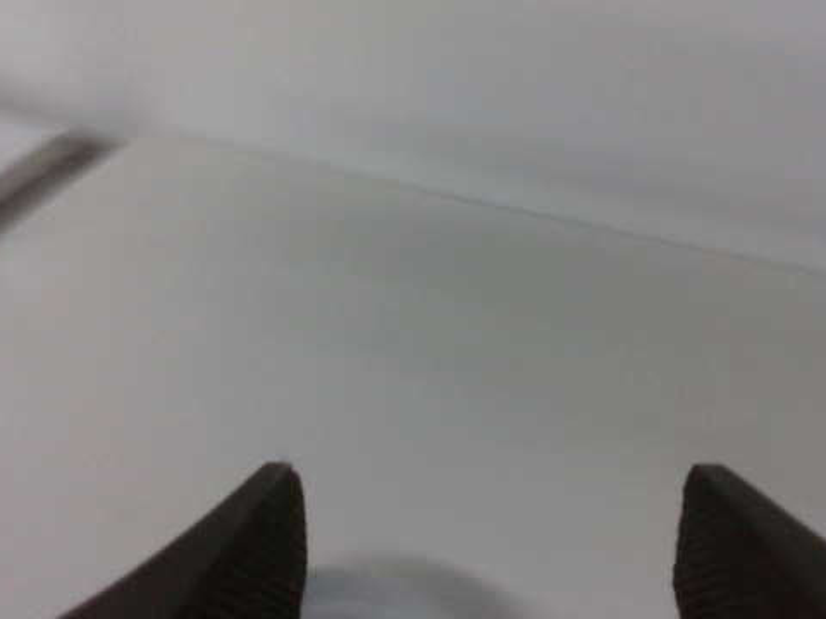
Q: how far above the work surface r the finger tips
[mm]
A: ~302 mm
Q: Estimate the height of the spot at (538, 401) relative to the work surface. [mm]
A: ~0 mm
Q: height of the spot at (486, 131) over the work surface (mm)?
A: ~38 mm
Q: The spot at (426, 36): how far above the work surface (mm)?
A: ~107 mm
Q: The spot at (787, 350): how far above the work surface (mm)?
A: ~0 mm
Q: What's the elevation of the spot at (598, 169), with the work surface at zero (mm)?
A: ~21 mm
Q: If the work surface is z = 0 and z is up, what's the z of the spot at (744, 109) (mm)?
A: ~82 mm
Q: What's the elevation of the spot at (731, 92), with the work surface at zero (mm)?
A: ~93 mm
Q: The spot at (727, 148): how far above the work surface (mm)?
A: ~55 mm
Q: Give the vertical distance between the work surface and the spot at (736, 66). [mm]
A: ~110 mm
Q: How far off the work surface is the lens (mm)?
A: ~411 mm
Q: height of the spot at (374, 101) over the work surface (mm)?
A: ~49 mm
